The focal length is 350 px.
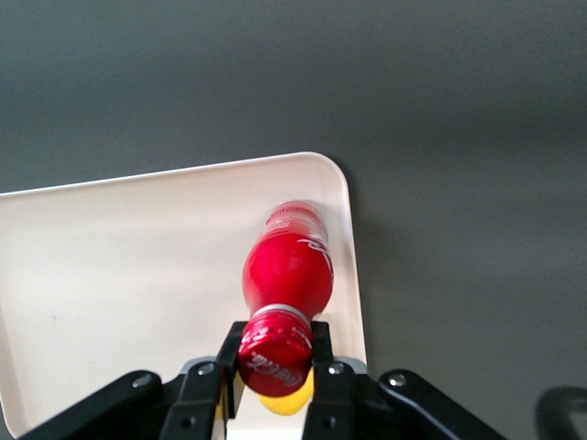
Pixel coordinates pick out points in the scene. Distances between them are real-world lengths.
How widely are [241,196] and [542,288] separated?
264 millimetres

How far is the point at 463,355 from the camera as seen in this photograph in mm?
303

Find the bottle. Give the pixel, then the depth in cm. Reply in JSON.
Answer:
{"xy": [286, 276], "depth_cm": 15.4}

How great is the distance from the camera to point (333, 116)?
29.6 cm

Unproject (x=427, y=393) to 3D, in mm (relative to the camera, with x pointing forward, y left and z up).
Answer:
(94, -35, -46)

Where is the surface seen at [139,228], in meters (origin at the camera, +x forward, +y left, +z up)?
(0.327, 0.146, -0.008)

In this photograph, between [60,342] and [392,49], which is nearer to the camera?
[392,49]

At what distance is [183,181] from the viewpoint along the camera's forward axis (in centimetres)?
31.7

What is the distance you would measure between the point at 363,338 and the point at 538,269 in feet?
0.511

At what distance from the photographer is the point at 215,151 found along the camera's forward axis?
0.311 meters

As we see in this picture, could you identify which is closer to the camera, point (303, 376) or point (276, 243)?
point (303, 376)

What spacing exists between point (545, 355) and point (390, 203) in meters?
0.183

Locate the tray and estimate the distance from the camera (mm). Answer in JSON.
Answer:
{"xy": [129, 266], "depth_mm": 332}

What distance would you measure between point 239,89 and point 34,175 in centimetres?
21.7

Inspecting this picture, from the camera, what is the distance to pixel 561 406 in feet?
0.975

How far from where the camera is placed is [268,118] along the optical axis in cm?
30.2

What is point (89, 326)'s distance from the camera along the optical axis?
1.130ft

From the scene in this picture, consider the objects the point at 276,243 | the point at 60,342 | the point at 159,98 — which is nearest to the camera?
the point at 276,243

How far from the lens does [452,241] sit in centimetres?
29.4
